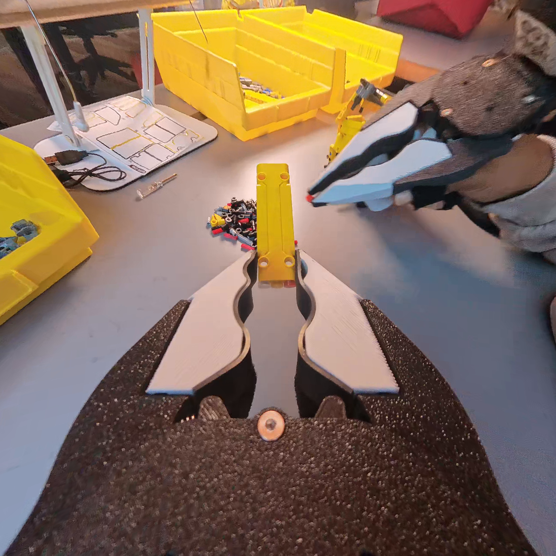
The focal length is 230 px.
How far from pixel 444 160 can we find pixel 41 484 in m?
0.339

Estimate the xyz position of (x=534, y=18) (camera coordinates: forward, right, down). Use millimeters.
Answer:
(129, 142, -143)

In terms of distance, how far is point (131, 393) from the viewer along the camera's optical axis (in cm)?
6.2

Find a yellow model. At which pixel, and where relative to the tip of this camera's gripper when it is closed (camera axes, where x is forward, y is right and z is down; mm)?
(349, 126), offset (157, 94, -187)

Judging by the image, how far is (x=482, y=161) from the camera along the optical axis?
0.158m

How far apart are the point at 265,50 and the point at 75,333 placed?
60.9 centimetres

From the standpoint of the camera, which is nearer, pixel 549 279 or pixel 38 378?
pixel 38 378

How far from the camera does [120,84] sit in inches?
76.72

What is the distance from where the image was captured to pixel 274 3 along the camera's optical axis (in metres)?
0.534

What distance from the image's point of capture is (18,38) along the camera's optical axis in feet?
3.873

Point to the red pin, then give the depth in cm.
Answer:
[309, 197], 22.6 cm

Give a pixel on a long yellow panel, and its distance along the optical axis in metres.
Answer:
(275, 216), 0.156 metres

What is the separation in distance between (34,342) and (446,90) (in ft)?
1.239

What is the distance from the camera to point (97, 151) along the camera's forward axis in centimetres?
32.8

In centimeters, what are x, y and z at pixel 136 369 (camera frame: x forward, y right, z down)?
(6.8, -4.1, 2.7)

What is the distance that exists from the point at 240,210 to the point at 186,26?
0.455 metres

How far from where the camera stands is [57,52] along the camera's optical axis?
1315 millimetres

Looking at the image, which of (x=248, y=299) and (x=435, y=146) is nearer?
(x=248, y=299)

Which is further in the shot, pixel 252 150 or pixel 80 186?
pixel 252 150

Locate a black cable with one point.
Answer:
(87, 171)

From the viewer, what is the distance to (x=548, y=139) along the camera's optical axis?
0.191 metres

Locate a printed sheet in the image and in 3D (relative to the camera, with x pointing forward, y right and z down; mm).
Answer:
(135, 138), at (346, -211, -207)
